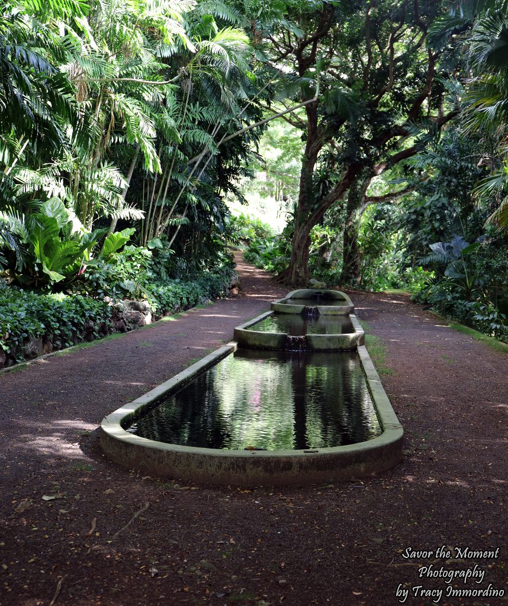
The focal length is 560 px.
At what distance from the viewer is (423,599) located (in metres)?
2.70

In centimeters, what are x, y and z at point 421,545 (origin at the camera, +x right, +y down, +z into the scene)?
(95, 137, 317)

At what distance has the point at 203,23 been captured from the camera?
12773 millimetres

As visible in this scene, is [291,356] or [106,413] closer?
[106,413]

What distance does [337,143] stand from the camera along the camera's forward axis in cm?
2336

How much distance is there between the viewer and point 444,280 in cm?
1606

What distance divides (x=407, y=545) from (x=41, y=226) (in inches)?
311

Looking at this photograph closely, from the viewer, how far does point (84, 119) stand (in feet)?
24.4

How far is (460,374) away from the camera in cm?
786

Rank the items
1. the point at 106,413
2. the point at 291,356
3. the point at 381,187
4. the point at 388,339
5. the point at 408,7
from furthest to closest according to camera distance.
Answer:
the point at 381,187
the point at 408,7
the point at 388,339
the point at 291,356
the point at 106,413

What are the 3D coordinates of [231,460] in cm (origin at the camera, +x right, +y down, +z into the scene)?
(-16, 111, 395)

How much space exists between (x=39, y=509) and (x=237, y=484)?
130cm

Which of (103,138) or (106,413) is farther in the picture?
(103,138)

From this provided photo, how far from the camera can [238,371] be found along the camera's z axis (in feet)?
26.6

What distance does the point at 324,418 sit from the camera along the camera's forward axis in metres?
5.87

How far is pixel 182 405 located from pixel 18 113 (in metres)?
3.47

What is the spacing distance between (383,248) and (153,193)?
11.6 m

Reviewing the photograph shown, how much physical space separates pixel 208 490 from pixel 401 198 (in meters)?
23.2

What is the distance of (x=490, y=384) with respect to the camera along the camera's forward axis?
7.28 m

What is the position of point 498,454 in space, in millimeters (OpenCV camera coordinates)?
(2051, 1275, 4715)

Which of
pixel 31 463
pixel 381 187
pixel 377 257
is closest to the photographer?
pixel 31 463

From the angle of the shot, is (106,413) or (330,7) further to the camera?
(330,7)

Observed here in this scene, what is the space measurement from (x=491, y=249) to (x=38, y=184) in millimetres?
9983
